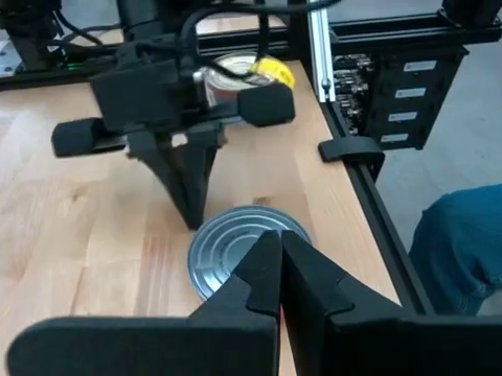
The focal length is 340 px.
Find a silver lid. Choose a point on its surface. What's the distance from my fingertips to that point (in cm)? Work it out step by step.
Where the fingertips would meet: at (274, 250), depth ≈ 11.0 cm
Silver lid: at (227, 235), depth ≈ 23.8 cm
Ahead = object depth - fingertip depth = 23.8 - 11.0 = 12.8 cm
Right of the fingertips ≈ -2.1 cm
Down from the fingertips ≈ 1.2 cm
Total distance = sqrt(ahead^2 + right^2 + down^2) = sqrt(12.8^2 + (-2.1)^2 + 1.2^2) = 13.0 cm
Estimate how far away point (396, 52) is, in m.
0.468
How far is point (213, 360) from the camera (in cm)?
3.6
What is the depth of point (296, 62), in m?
0.472
